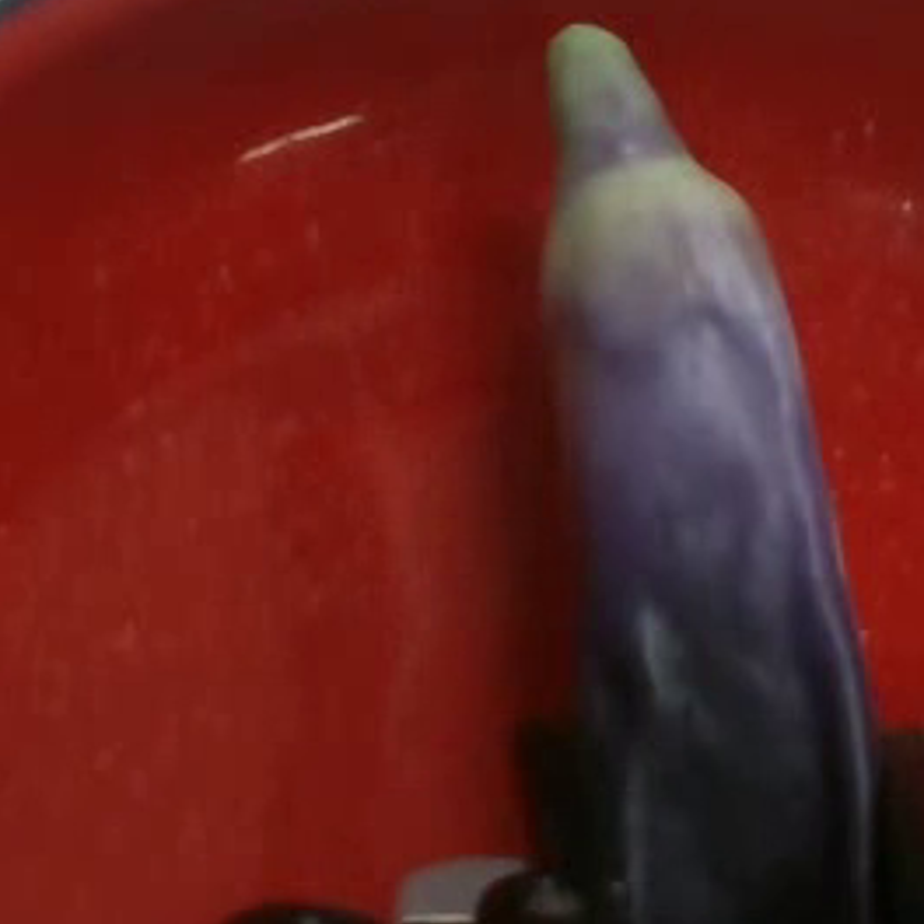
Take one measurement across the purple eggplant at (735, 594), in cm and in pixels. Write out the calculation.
Physical size ≈ 2.2 cm
Edge pixels: (588, 606), (846, 586)
Apparent size = √((846 − 588)² + (606 − 586)²) = 259 px
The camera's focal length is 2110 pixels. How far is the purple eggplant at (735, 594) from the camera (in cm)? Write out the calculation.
Distance = focal length × physical size / apparent size = 2110 × 2.2 / 259 = 17.9 cm
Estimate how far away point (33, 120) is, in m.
0.229
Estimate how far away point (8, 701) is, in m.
0.236
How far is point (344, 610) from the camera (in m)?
0.232
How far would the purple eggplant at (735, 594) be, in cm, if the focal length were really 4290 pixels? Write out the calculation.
Distance = focal length × physical size / apparent size = 4290 × 2.2 / 259 = 36.4 cm
